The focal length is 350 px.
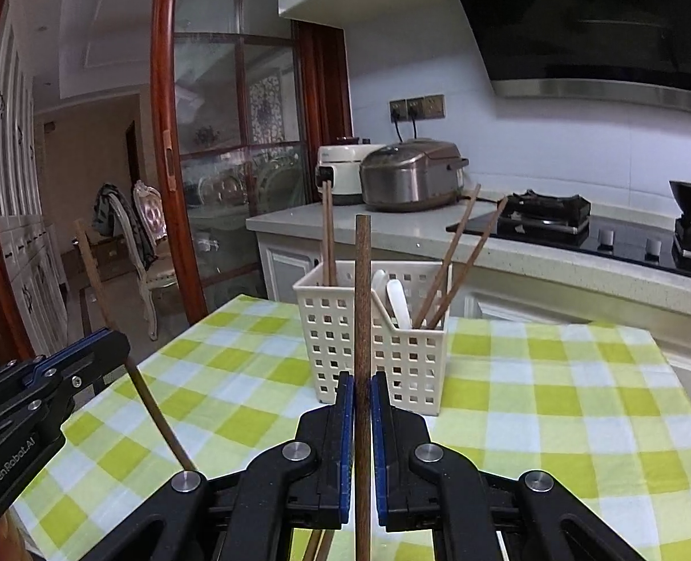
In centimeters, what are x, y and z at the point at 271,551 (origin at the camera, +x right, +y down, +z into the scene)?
(-1.4, 4.8, 4.8)

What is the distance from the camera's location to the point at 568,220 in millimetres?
668

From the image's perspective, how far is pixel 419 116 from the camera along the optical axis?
4.103 feet

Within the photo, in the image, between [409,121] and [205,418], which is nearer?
[205,418]

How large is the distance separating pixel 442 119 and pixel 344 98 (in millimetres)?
504

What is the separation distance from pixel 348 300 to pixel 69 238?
5.290 metres

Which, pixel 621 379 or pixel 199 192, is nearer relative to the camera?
pixel 621 379

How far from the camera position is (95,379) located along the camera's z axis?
13.2 centimetres

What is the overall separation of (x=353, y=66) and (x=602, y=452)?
5.346 feet

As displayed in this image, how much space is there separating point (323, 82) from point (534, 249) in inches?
51.61

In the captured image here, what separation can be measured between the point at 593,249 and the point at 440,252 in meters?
0.307

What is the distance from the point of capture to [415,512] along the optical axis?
0.063 m

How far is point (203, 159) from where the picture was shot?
1219 millimetres

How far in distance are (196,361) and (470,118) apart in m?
1.144

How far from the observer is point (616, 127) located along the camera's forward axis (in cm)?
74.5

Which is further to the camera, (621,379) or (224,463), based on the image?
(621,379)

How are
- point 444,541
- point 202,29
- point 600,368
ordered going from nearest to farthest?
point 444,541
point 600,368
point 202,29

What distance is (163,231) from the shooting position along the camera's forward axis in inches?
121.70

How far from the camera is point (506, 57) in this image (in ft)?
2.639

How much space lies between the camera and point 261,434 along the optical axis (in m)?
0.346

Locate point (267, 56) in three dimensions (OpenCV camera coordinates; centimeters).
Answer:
(-34.8, -97.9, 128.5)

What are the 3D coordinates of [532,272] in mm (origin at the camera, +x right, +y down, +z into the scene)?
(321, -16, 546)

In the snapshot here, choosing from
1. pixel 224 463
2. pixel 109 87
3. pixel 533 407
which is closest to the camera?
pixel 224 463
